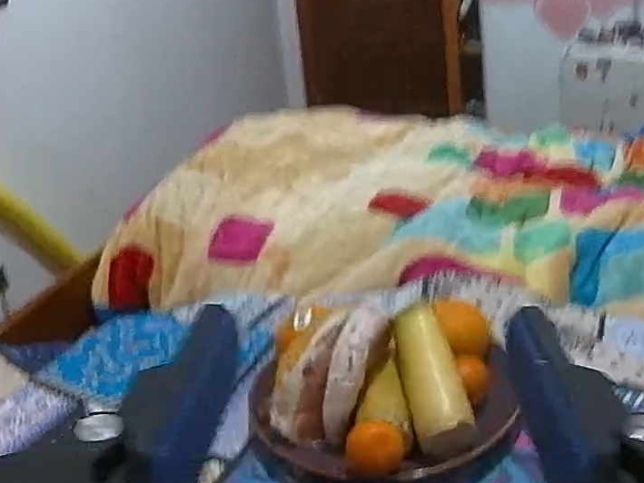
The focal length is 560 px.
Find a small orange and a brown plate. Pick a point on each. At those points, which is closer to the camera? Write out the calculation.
Small orange: at (467, 328), depth: about 39.3 cm
Brown plate: at (498, 414), depth: about 33.5 cm
Comparison: 33.5 < 39.3
Closer to the camera: brown plate
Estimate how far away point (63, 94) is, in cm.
149.6
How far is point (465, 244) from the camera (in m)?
0.67
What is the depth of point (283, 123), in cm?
108.2
